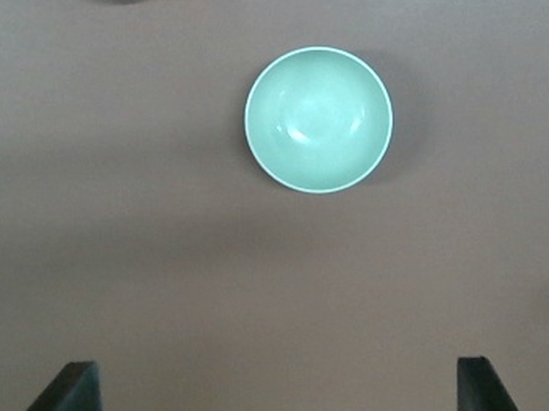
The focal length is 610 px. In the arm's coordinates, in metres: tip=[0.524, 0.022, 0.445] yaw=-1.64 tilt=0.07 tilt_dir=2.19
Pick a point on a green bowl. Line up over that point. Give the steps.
Green bowl: pixel (319, 119)
Going straight down, the gripper lands at: (330, 134)
Gap right in the image ≈ -0.010 m
Gap up in the image ≈ 0.015 m
Image right, in the arm's axes = (cos(yaw), sin(yaw)) = (cos(-1.64), sin(-1.64)) = (-0.069, -0.998)
Image up, in the arm's axes = (-sin(yaw), cos(yaw)) = (0.998, -0.069)
Move = gap right * image right + gap up * image up = -0.010 * (-0.069, -0.998) + 0.015 * (0.998, -0.069) = (0.016, 0.009) m
New position = tip + move = (0.524, 0.022) + (0.016, 0.009) = (0.540, 0.031) m
Distance to move = sqrt(0.016^2 + 0.009^2) = 0.018 m
Lined up to begin with (within 0.02 m)? 0.018 < 0.02, so yes
